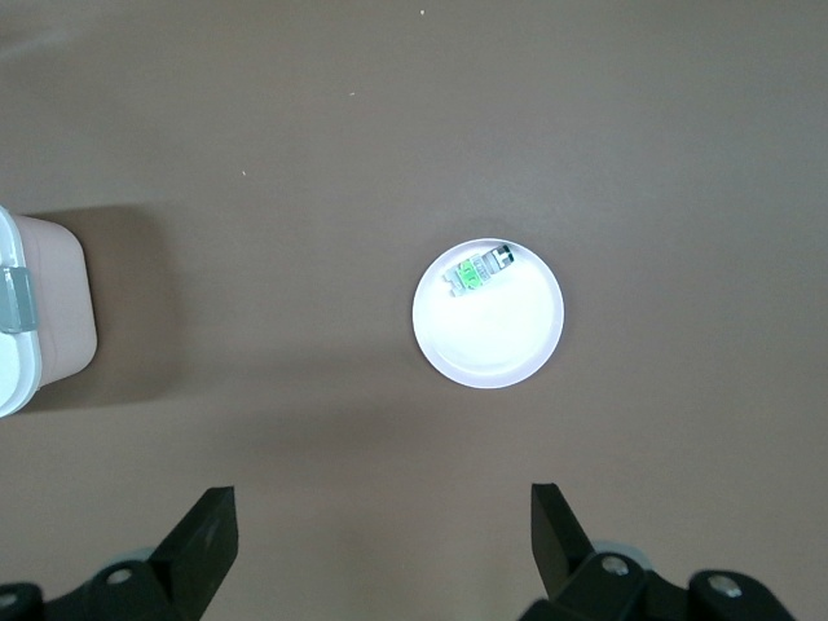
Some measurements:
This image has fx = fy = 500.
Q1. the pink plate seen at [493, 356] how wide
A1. 0.187 m.

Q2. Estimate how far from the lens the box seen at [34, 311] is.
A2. 0.509 m.

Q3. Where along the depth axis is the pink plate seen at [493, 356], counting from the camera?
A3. 0.636 m.

